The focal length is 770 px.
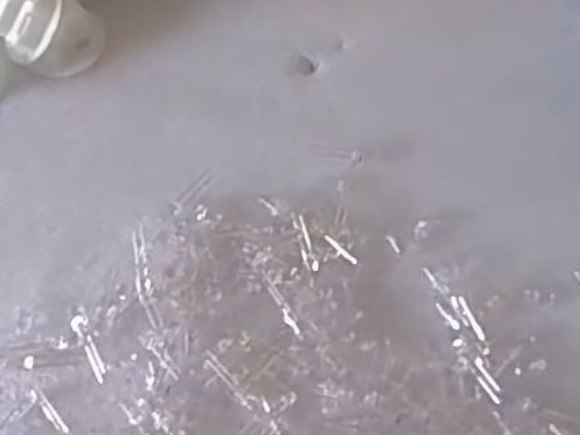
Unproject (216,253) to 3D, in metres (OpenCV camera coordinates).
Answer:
(-0.024, 0.012, 0.251)

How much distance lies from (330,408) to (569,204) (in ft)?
0.361

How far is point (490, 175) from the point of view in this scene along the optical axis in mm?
269

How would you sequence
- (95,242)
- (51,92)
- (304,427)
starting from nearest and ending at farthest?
(304,427) < (95,242) < (51,92)

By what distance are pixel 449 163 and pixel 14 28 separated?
0.164m

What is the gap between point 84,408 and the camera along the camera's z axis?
23.1cm

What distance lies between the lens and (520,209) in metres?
0.265

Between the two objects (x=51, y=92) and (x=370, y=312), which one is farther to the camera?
(x=51, y=92)

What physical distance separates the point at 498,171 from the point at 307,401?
0.105m

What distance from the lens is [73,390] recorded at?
0.234 metres

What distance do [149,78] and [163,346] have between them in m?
0.107

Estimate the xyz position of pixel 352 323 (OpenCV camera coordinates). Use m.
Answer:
(0.019, 0.033, 0.243)

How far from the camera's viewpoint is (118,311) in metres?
0.243

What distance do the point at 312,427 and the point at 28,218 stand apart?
0.118 metres

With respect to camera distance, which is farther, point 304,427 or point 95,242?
point 95,242

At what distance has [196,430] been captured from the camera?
0.227m

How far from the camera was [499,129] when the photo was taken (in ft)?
0.908

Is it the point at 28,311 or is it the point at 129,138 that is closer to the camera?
the point at 28,311

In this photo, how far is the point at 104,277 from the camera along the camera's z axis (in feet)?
0.821

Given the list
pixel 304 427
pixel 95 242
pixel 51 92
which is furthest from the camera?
pixel 51 92

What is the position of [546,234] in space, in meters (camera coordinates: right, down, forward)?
(0.086, 0.006, 0.261)

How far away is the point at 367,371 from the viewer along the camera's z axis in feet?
0.775

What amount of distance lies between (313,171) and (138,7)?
102 mm
